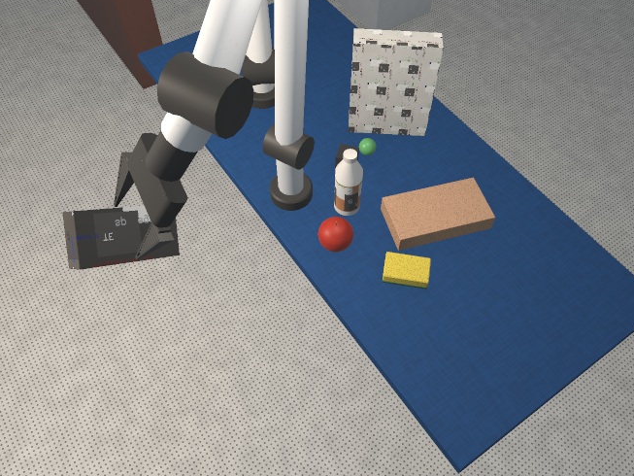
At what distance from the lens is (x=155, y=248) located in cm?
84.3

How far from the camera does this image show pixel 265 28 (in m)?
1.433

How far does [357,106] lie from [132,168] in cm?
75.0

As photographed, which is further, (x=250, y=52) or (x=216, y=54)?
(x=250, y=52)

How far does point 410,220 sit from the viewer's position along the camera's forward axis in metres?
1.317

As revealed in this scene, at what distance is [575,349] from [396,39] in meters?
0.763

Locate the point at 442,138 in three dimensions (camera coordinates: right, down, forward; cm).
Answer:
(32.4, -25.7, 151.8)

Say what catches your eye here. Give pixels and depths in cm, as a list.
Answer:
- sponge (406,270): 126.1 cm
- box (436,213): 132.7 cm
- ball (367,147): 145.1 cm

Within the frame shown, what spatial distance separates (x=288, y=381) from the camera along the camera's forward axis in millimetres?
2029

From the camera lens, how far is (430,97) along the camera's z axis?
1414mm

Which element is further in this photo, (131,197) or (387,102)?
(131,197)

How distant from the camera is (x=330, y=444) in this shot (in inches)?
75.16

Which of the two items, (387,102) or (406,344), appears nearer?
(406,344)

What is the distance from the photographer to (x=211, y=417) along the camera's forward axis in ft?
6.438

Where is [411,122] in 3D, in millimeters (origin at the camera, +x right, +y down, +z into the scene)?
(238, -290, 1487)

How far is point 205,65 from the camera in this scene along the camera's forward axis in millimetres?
685

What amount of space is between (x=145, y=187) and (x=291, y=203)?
0.574 metres

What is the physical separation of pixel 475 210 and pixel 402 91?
0.333 metres
